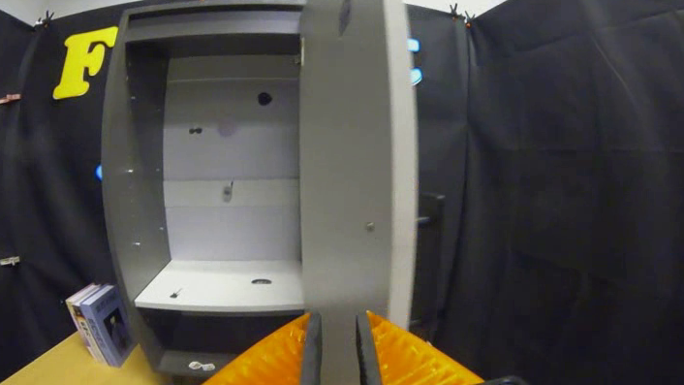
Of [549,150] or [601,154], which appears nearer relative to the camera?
[601,154]

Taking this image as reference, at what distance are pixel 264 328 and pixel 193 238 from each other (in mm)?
316

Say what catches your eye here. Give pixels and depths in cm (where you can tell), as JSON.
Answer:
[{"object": "grey shoe cabinet", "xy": [135, 207], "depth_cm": 51.9}, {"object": "cabinet door", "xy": [353, 158]}, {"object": "pale shelf", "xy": [222, 289], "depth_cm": 56.5}]

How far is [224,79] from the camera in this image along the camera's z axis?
0.72 metres

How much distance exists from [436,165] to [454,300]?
63.2 centimetres

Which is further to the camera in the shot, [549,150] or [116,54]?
[549,150]

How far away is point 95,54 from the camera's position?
0.74m

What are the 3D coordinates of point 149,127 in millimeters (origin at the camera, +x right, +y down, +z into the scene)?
(-421, -159, 592)

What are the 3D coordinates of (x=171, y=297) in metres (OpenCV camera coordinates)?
(-0.314, 0.227, 0.502)

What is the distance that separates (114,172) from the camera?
0.43 metres

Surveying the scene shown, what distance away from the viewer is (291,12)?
478 millimetres

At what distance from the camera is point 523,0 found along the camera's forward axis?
2.534ft

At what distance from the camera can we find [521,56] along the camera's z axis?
0.85 m

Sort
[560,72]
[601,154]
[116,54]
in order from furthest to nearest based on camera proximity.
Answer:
[560,72]
[601,154]
[116,54]

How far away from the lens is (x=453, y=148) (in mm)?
1135

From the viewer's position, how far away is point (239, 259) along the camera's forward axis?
2.520ft

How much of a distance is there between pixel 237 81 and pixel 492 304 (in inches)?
45.16

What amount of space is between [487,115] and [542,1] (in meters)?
0.54
